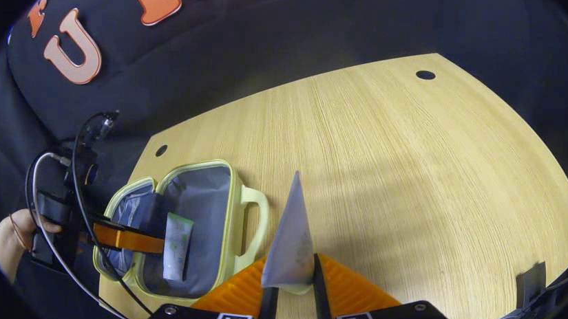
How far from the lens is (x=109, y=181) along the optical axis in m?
0.80

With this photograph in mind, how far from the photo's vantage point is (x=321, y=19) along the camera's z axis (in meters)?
0.44

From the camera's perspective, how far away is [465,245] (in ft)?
0.71

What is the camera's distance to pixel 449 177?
30.0 centimetres

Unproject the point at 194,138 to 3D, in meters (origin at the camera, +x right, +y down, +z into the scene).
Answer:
(-0.273, -0.073, 0.634)

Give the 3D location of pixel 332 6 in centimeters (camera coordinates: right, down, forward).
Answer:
(11.4, -42.2, 40.2)

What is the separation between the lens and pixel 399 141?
38.5 cm

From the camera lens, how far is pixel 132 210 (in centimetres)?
46.4

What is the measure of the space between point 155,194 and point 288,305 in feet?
1.18

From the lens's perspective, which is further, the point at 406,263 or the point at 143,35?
the point at 143,35

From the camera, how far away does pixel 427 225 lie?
10.52 inches

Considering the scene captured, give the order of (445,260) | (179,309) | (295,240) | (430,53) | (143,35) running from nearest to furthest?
(179,309) → (295,240) → (445,260) → (143,35) → (430,53)

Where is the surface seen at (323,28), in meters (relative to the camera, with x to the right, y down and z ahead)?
(0.096, -0.379, 0.463)

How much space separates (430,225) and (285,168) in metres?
0.29

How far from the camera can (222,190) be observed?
17.00 inches

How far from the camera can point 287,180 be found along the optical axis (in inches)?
16.45

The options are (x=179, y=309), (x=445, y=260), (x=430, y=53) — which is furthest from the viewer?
(x=430, y=53)

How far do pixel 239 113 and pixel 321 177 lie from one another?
0.36m

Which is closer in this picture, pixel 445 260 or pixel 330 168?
pixel 445 260

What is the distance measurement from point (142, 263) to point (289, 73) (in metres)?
0.64

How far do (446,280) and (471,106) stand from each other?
43.6 centimetres

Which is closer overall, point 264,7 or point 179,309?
point 179,309

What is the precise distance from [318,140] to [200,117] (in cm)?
44.8
